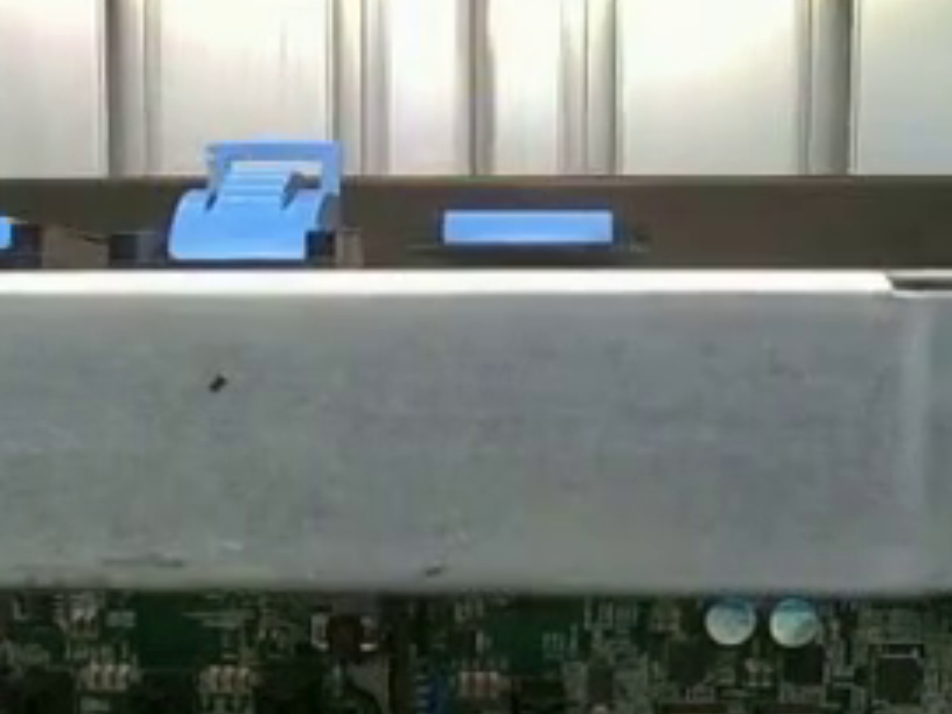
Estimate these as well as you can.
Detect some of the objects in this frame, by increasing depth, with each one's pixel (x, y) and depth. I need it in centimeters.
1. blue plastic clip: [460, 229], 9.3 cm
2. blue plastic clip: [260, 201], 10.5 cm

